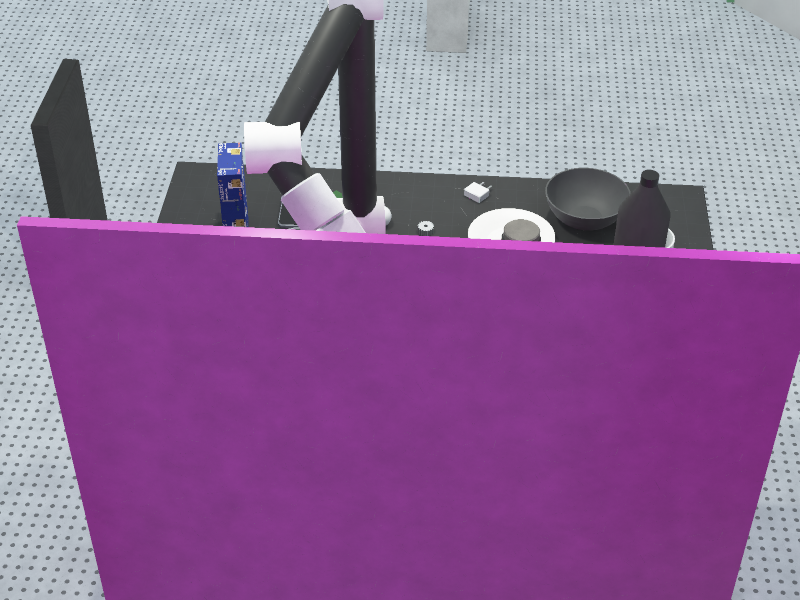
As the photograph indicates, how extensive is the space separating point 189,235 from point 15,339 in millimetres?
2067

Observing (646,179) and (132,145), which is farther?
(132,145)

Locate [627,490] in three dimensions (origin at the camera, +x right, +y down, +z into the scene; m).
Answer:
(0.361, 0.302, 2.136)

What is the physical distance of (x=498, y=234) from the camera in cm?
260.7

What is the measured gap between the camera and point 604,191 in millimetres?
2673

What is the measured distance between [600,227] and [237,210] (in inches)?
27.23

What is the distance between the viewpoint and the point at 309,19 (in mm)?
5073

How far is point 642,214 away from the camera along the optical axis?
2253 millimetres

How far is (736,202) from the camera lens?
4236 millimetres

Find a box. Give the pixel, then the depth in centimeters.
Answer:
[232,185], 246.4 centimeters

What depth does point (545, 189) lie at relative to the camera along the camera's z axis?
262.0 cm

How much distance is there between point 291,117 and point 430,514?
68.6 cm

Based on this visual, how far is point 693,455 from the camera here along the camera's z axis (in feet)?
6.796

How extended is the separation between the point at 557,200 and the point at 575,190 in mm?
50

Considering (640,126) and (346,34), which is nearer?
(346,34)

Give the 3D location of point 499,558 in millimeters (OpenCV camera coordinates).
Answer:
(168, 436, 2274)

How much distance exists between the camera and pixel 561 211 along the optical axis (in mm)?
2568

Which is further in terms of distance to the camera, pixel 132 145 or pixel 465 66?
pixel 465 66
